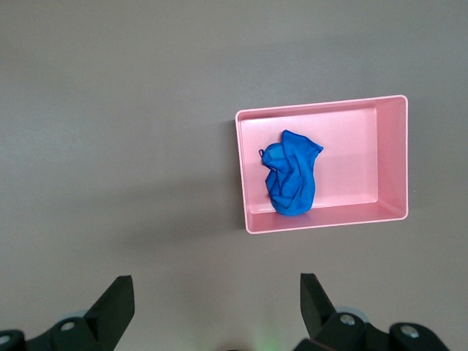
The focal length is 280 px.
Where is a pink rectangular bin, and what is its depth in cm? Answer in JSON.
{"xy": [361, 164], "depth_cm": 63.9}
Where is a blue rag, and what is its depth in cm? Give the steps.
Pixel: (289, 159)
Endpoints: (279, 213), (294, 133)
Apparent size = √((294 - 279)² + (213 - 133)²) = 81 px
Actual size ≈ 18.0 cm
Depth = focal length × actual size / apparent size = 280 × 18.0 / 81 = 62.2 cm
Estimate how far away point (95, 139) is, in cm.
63.1
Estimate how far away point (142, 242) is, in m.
0.672
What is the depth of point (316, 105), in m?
0.537
